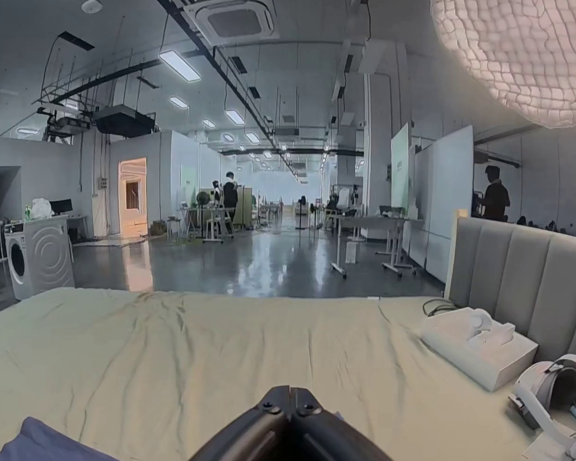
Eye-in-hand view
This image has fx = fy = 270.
Which has the larger depth value, the spot at pixel (420, 175) or the spot at pixel (251, 403)?
spot at pixel (420, 175)
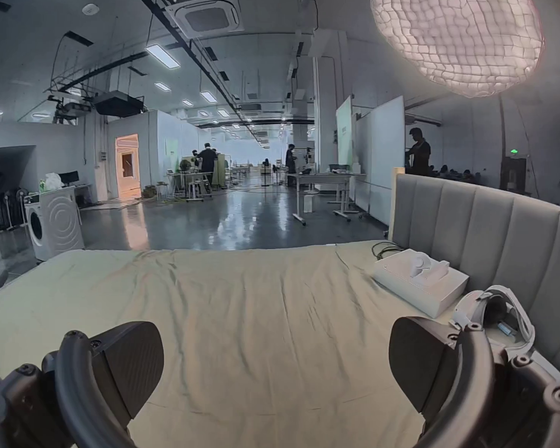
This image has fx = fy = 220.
Which has the larger depth value, the spot at pixel (233, 355) or the spot at pixel (226, 304)?
spot at pixel (226, 304)
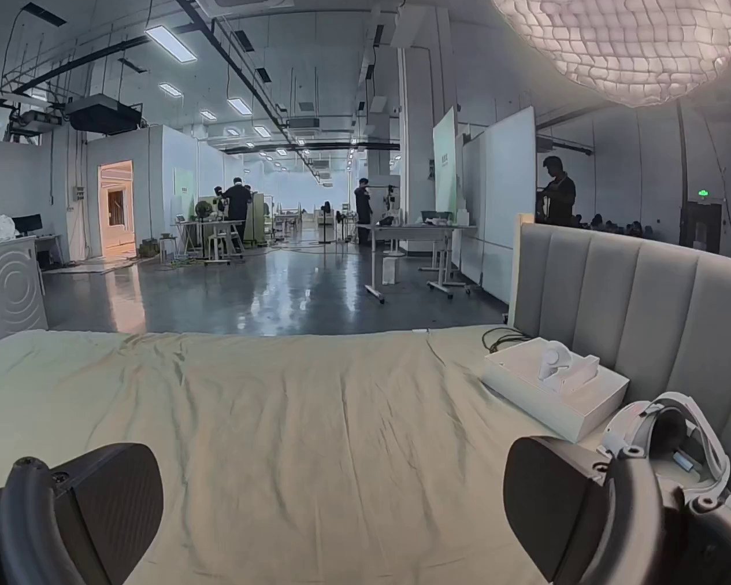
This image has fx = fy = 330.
Which has the larger depth value, the spot at pixel (318, 198) or the spot at pixel (301, 291)?
spot at pixel (318, 198)
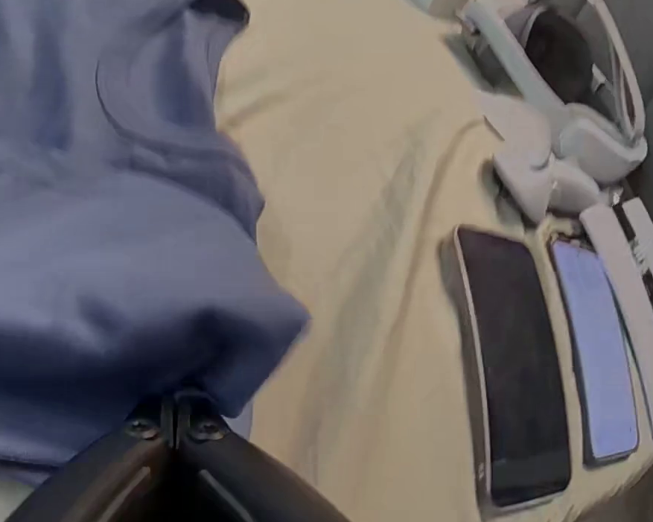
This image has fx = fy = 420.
Which has the larger depth value, the spot at pixel (48, 322) or the spot at pixel (413, 497)?
spot at pixel (413, 497)
